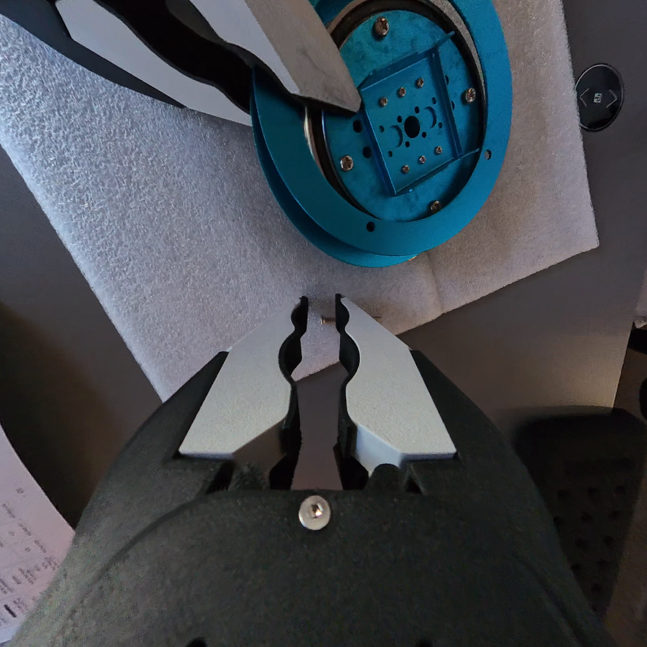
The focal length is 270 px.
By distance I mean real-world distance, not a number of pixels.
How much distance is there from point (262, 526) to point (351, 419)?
0.103 feet

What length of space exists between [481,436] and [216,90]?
0.150 m

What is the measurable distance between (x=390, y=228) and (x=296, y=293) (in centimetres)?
6.1

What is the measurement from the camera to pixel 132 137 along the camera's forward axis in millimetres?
130

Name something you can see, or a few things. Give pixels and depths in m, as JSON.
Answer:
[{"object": "small silver screw", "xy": [326, 320], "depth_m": 0.161}]

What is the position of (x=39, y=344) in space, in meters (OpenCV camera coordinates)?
(-0.149, 0.011, 0.142)

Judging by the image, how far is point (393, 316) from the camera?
168 millimetres

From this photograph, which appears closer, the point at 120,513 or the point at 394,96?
the point at 120,513

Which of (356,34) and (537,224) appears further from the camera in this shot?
(537,224)

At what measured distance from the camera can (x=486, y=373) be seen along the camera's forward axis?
18.7 cm

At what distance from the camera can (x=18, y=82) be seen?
120mm

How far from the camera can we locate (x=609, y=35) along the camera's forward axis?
0.154 m

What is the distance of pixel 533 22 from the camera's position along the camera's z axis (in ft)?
0.480

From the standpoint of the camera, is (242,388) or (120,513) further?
(242,388)

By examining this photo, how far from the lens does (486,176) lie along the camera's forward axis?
0.443ft

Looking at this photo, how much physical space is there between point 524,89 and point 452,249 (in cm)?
9.4

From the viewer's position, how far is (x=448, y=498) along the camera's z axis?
56 mm

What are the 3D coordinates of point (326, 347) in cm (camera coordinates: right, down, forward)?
(0.2, 1.5, 16.5)
